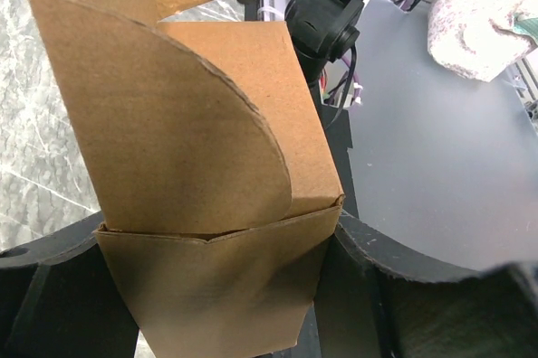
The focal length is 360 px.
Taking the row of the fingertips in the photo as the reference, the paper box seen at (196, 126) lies above it.
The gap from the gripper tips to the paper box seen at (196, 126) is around 3.4 inches.
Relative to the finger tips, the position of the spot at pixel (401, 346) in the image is lower.
